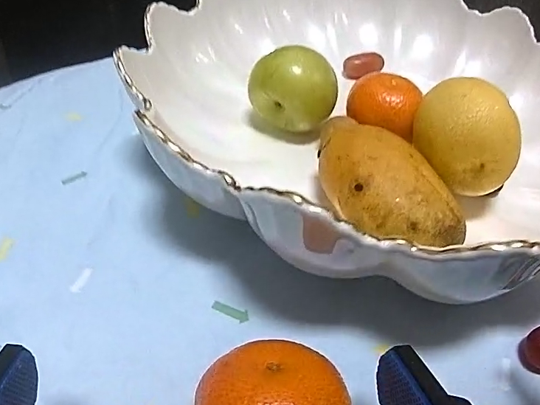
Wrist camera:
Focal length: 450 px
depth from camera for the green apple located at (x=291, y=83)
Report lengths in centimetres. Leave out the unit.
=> 21.8
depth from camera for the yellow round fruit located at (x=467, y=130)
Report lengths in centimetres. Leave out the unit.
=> 16.5
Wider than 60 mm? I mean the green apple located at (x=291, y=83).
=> No.
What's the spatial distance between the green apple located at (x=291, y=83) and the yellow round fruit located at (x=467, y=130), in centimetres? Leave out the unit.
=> 9.1
